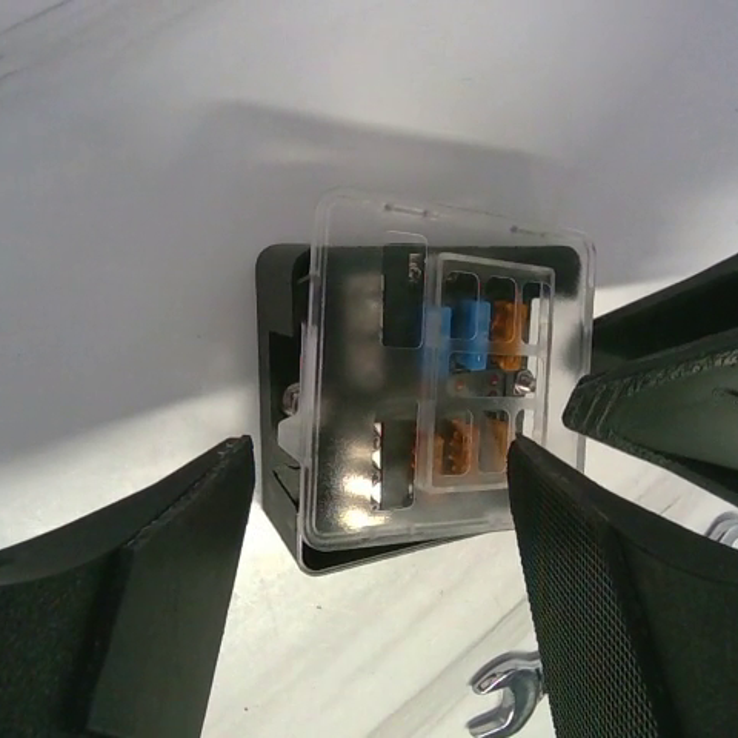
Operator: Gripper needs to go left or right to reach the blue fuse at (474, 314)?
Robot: right
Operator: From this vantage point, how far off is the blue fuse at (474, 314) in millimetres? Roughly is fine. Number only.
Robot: 154
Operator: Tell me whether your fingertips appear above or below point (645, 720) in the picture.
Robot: above
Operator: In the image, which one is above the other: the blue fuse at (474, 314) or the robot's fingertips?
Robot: the blue fuse at (474, 314)
